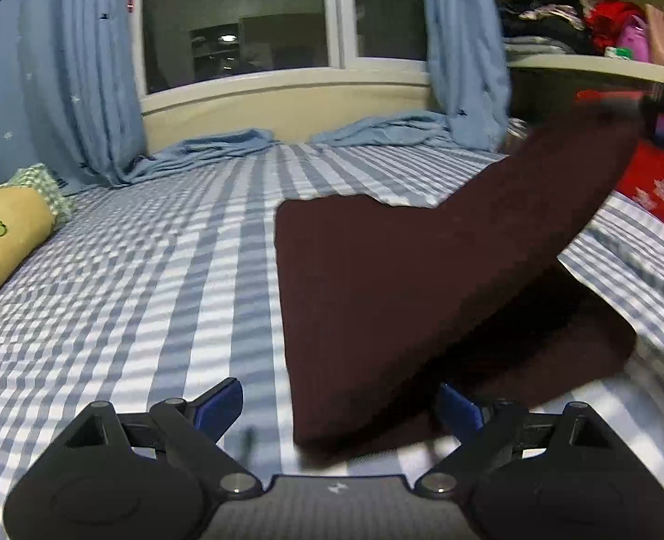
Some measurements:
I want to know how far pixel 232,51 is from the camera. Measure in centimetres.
115.1 centimetres
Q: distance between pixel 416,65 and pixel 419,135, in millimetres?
447 millimetres
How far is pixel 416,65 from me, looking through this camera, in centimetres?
124.0 centimetres
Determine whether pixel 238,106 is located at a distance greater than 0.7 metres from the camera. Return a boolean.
true
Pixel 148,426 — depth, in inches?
3.1 inches
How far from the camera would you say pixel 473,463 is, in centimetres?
6.2 centimetres
